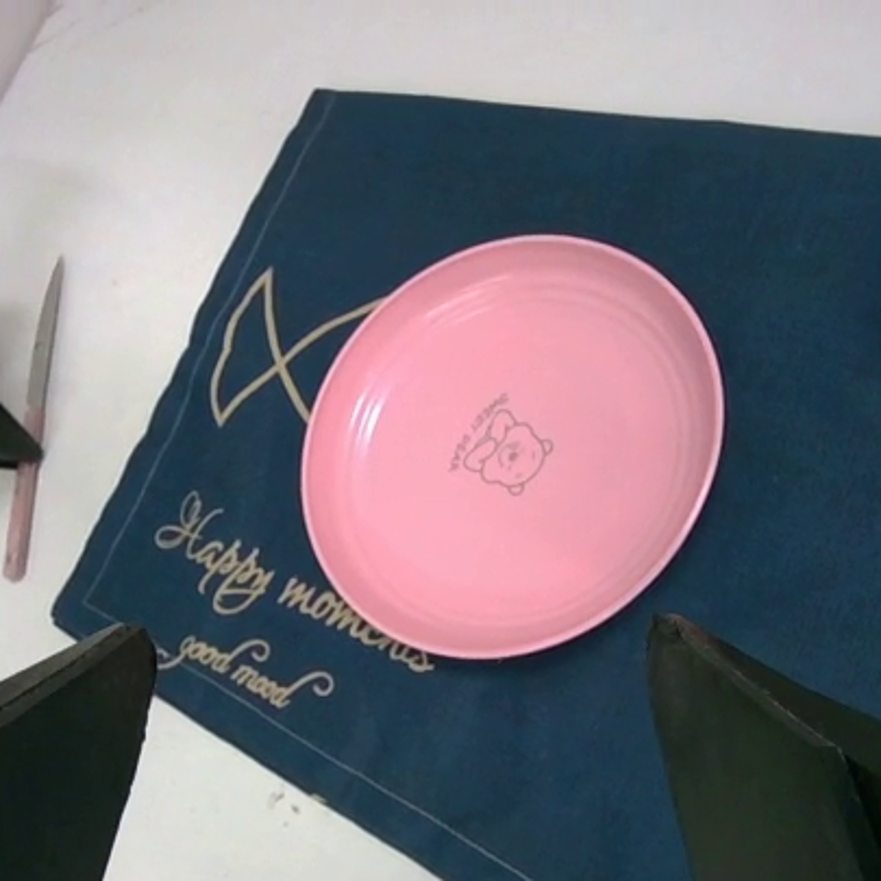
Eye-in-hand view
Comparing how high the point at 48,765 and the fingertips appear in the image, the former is lower.
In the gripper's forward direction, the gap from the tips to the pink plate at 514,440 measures 0.21 metres.
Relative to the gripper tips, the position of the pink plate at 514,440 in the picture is higher.
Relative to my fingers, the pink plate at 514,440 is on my right.
